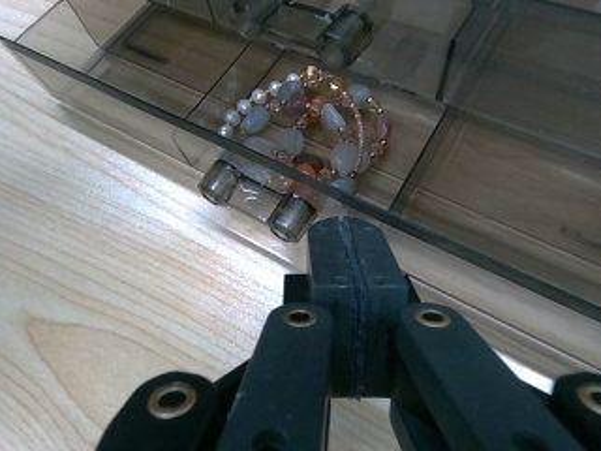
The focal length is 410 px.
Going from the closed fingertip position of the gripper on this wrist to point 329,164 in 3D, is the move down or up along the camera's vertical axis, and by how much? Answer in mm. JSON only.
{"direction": "up", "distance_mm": 26}

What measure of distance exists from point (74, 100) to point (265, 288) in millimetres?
122

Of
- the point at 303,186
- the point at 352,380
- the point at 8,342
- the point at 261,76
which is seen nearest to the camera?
the point at 352,380

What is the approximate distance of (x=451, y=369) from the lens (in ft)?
0.186

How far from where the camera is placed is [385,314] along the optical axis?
74mm

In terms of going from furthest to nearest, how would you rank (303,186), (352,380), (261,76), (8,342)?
(261,76), (8,342), (303,186), (352,380)

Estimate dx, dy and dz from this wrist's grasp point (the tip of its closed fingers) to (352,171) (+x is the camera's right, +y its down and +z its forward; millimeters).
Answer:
(7, -24, 20)

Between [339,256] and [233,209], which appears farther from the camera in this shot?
[233,209]

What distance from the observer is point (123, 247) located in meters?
0.139

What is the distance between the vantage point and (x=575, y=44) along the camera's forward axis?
0.231 ft

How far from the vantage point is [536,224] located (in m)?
0.122

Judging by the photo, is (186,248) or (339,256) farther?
(186,248)

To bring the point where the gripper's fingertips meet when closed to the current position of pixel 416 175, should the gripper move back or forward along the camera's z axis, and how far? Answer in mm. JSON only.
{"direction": "forward", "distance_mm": 22}

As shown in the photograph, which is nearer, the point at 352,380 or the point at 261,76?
the point at 352,380

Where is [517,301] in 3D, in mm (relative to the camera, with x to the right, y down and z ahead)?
(56, 20, 103)

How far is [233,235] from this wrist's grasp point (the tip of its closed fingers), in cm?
3.9

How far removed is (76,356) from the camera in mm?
125

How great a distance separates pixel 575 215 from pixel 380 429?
0.085 metres

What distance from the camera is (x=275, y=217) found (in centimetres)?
10.9

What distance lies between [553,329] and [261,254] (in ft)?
0.271

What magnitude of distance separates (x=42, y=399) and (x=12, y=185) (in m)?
0.085

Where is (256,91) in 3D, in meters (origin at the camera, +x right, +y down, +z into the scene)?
(-0.016, -0.049, 0.149)

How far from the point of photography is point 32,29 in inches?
7.87

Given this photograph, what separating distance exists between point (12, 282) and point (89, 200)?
3.7 cm

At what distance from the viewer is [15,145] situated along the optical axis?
0.167m

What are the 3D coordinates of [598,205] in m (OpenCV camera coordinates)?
(0.090, -0.006, 0.121)

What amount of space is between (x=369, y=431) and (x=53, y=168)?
14.7cm
